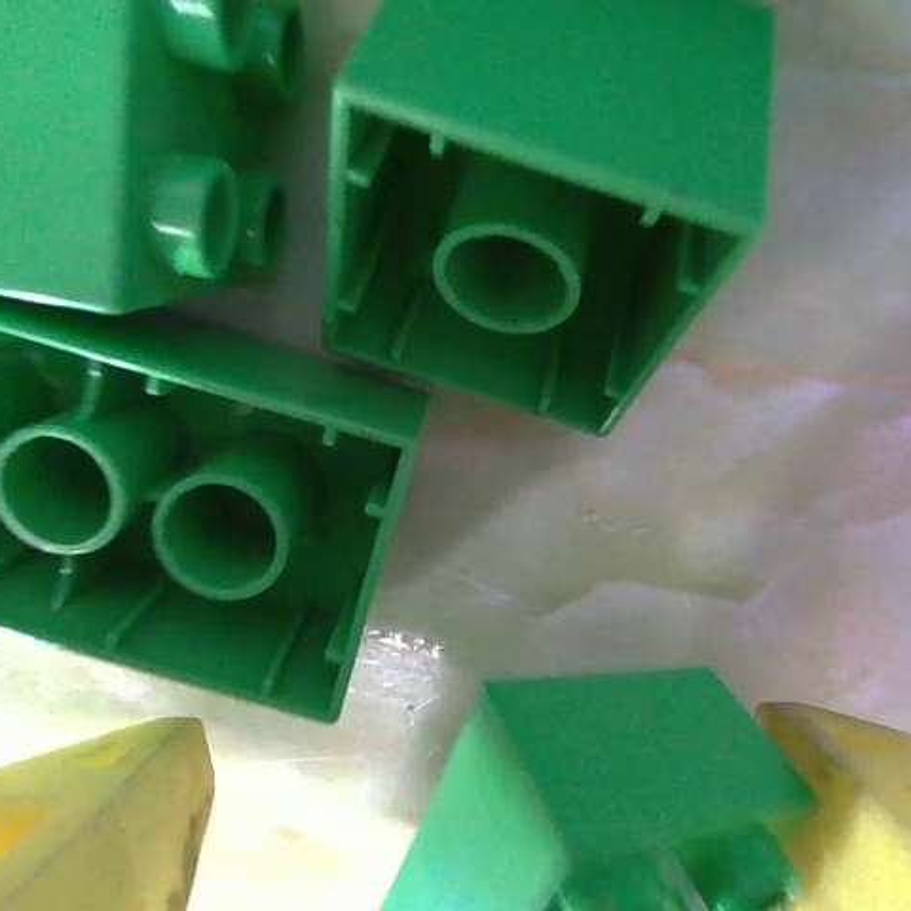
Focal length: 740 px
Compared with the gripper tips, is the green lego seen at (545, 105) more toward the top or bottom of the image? Top
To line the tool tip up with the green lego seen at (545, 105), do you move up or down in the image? Up
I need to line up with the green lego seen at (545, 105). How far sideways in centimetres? Right by 0.4 cm
